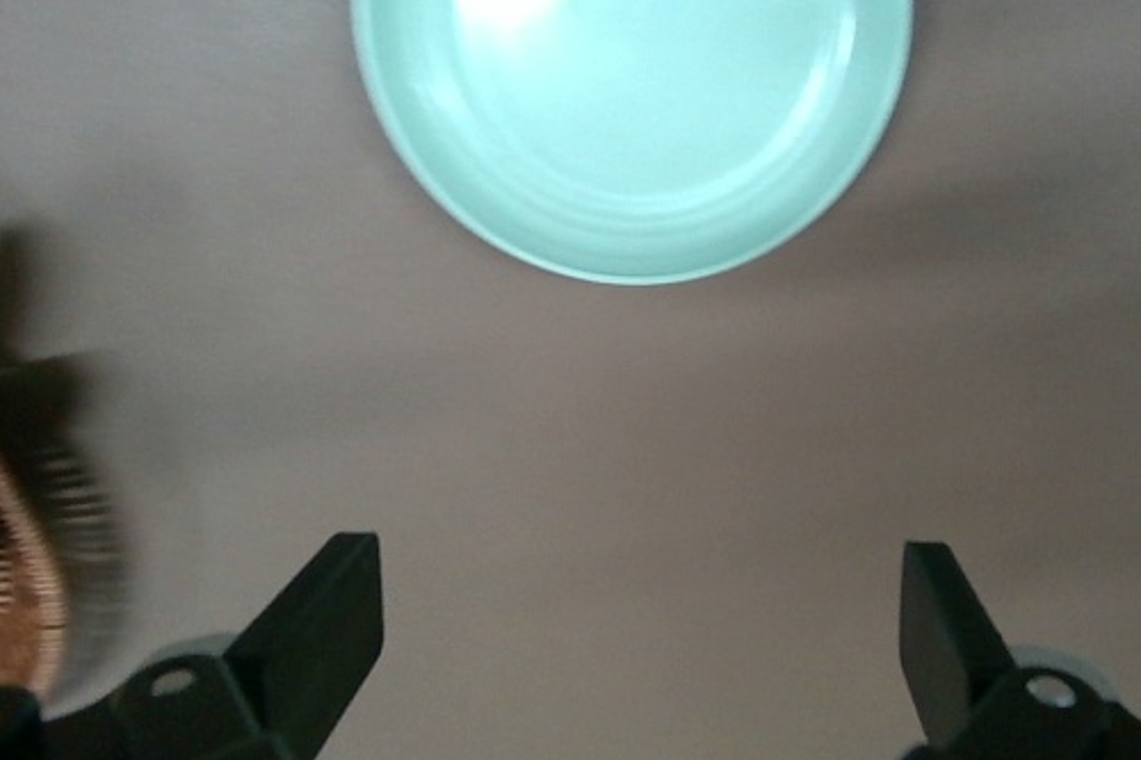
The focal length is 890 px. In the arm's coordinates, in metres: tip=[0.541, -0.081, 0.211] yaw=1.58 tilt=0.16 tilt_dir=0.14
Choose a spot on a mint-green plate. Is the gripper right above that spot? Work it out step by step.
Mint-green plate: pixel (633, 5)
Where the gripper would land: (662, 280)
Error right in the picture ≈ -0.009 m
Error up in the picture ≈ 0.111 m
Picture right, in the arm's axes = (cos(yaw), sin(yaw)) = (cos(1.58), sin(1.58)) = (-0.009, 1.000)
Picture up, in the arm's axes = (-sin(yaw), cos(yaw)) = (-1.000, -0.009)
Move = error right * picture right + error up * picture up = -0.009 * (-0.009, 1.000) + 0.111 * (-1.000, -0.009) = (-0.111, -0.010) m
Target = tip + move = (0.541, -0.081) + (-0.111, -0.010) = (0.430, -0.091) m
Length of the move = sqrt((-0.111)^2 + (-0.010)^2) = 0.111 m
Lined up (within 0.02 m)? 0.111 >= 0.02, so no
